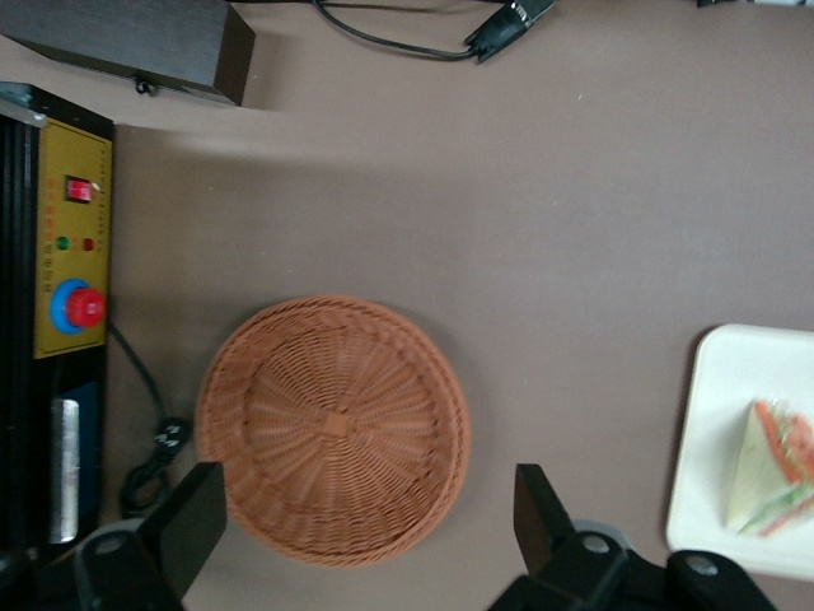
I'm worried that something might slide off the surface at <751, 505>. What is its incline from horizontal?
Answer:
~88 degrees
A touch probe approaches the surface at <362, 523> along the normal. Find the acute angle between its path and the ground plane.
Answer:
~43 degrees
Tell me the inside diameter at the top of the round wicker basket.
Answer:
~0.273 meters
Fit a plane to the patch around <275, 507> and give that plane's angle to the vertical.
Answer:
~41 degrees
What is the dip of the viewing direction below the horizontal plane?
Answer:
~83 degrees
